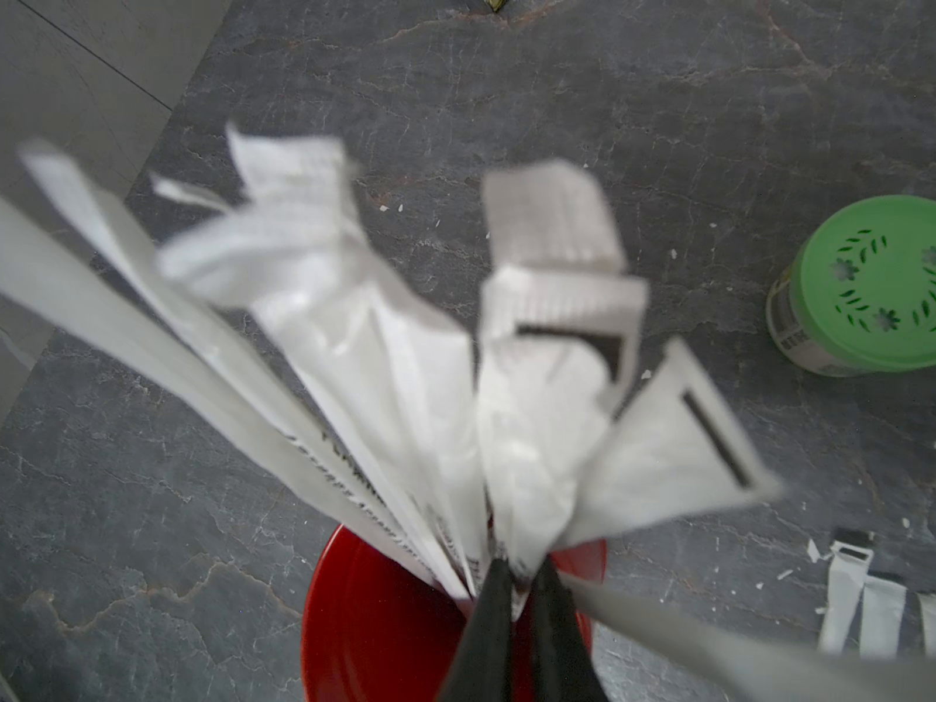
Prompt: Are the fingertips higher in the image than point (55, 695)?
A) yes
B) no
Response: A) yes

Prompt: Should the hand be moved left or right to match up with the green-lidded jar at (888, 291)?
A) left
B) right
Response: B) right

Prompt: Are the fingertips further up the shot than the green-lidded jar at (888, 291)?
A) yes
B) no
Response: B) no

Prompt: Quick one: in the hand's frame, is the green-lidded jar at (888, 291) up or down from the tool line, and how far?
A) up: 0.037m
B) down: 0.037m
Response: A) up: 0.037m

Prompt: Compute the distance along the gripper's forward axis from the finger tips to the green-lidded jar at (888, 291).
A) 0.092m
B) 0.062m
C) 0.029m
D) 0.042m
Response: A) 0.092m

